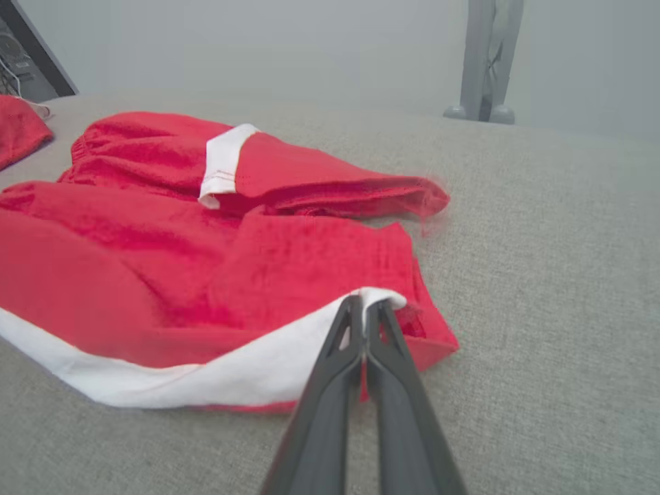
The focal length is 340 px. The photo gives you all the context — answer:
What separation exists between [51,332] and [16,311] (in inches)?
0.94

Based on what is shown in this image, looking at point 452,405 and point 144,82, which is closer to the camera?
point 452,405

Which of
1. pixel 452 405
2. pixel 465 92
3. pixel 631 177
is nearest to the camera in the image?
pixel 452 405

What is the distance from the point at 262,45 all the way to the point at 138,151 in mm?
469

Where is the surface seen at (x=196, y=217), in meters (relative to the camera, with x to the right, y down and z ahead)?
(-0.079, -0.017, 0.208)

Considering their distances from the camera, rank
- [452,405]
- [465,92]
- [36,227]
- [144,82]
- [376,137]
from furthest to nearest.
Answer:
[144,82]
[465,92]
[376,137]
[36,227]
[452,405]

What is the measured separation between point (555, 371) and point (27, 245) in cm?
25.9

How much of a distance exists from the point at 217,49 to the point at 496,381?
73.6 cm

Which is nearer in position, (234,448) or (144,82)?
(234,448)

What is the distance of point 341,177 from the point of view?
0.193 meters

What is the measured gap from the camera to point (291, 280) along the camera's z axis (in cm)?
16.4

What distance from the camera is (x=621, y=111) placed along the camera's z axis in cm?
45.9

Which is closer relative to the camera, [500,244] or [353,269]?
[353,269]

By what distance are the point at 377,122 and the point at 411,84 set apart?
300mm

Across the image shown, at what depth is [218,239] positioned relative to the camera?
194 millimetres

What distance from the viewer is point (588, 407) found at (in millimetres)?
123

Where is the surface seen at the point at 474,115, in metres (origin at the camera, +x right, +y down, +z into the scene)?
(0.238, -0.220, 0.559)

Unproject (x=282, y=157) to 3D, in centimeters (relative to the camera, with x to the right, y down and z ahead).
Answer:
(-2.8, -5.3, 21.0)

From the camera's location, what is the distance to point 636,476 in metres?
0.105

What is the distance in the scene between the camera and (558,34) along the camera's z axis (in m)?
0.439

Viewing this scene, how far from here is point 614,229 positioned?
18.3cm

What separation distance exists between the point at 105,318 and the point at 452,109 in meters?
0.568

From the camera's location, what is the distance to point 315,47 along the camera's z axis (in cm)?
58.8
